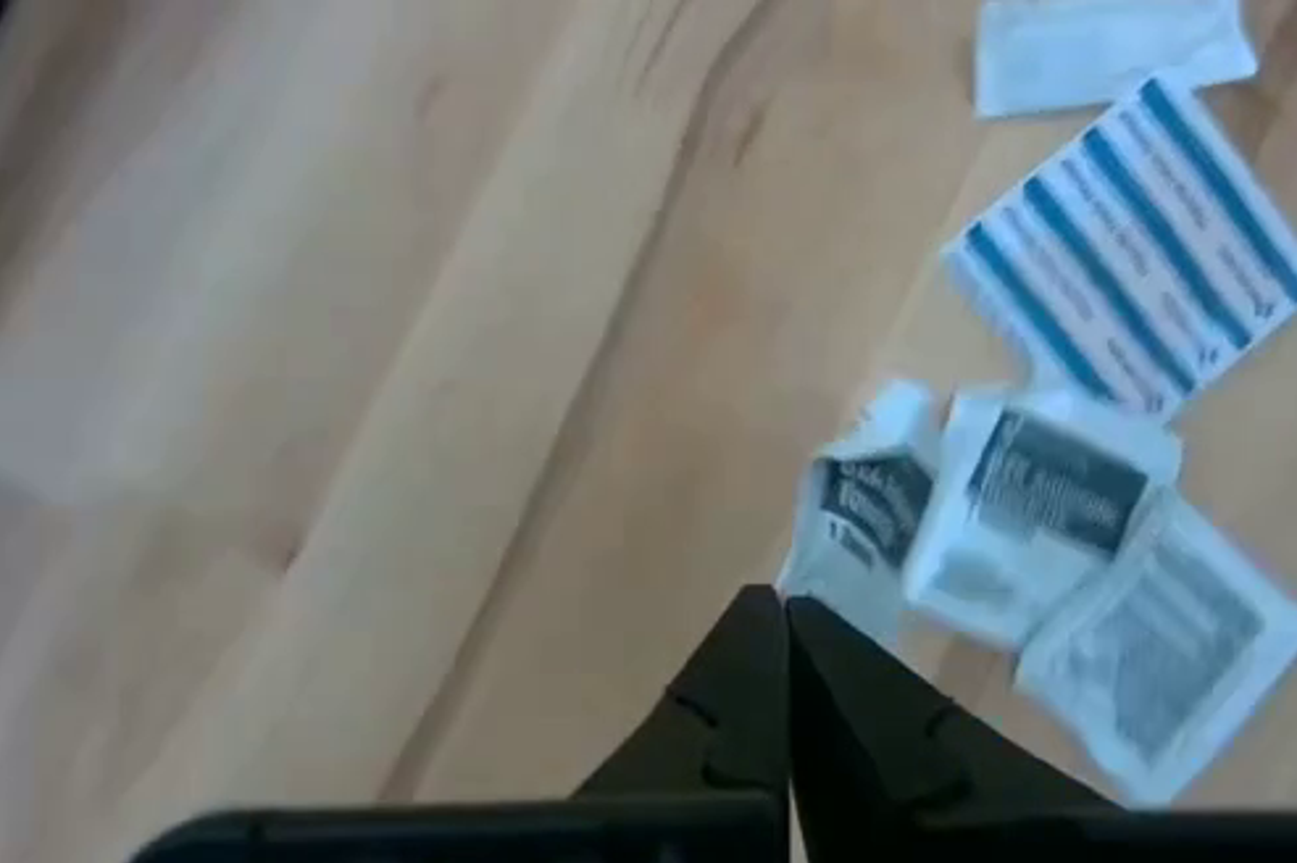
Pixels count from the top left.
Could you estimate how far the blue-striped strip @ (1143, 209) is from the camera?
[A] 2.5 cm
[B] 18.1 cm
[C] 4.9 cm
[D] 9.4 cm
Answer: [B] 18.1 cm
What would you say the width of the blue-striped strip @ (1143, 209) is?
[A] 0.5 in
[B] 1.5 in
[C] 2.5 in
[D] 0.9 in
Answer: [C] 2.5 in
